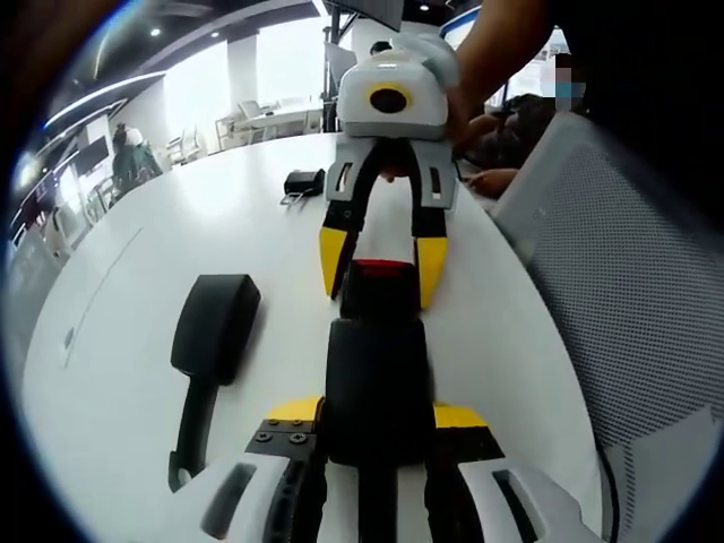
Prompt: Need the closer of the spot at (291, 354) and the spot at (311, 447) to the camera. Tell me briefly.
Response: Going with the spot at (311, 447).

Prompt: Need the closer of the spot at (312, 385) and the spot at (171, 317) to the camera. Tell me briefly.
Response: Going with the spot at (312, 385).

Prompt: Need the closer of the spot at (239, 437) and the spot at (258, 249) to the camera. Tell me briefly.
Response: Going with the spot at (239, 437).

Prompt: Compute the depth of the spot at (236, 446) in camera coordinates. Answer in inches. Tell me briefly.
Response: 4.0 inches.

